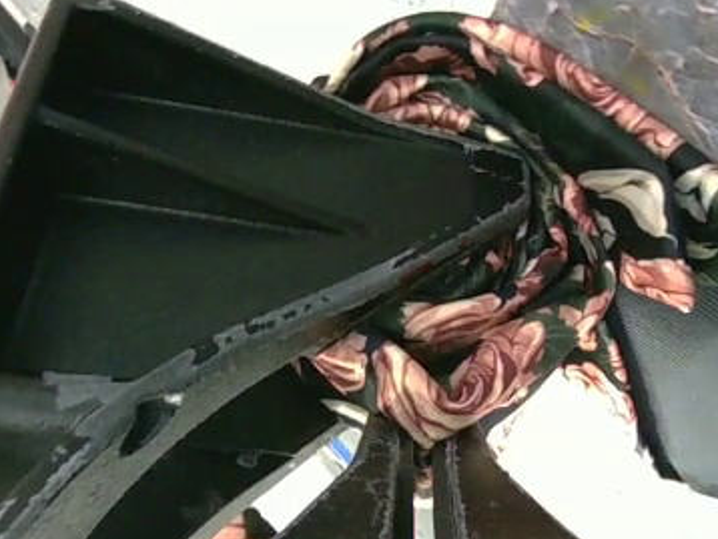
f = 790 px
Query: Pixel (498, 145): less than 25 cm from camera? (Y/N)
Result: Y
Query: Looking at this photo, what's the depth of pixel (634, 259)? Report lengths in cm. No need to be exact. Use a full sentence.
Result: The distance between the lens and pixel (634, 259) is 13 cm.
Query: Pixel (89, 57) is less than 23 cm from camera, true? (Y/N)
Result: Y
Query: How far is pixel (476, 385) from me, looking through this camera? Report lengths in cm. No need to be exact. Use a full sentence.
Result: The depth of pixel (476, 385) is 12 cm.
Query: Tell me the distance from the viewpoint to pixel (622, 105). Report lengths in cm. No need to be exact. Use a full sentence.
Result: The camera is separated from pixel (622, 105) by 12 cm.
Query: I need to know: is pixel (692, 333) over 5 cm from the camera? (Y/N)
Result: Y
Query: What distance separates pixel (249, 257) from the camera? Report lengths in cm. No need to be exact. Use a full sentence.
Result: Seen from the camera, pixel (249, 257) lies at a depth of 12 cm.
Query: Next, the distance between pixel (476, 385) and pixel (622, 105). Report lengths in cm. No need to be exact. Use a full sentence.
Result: The 3D distance between pixel (476, 385) and pixel (622, 105) comes to 5 cm.
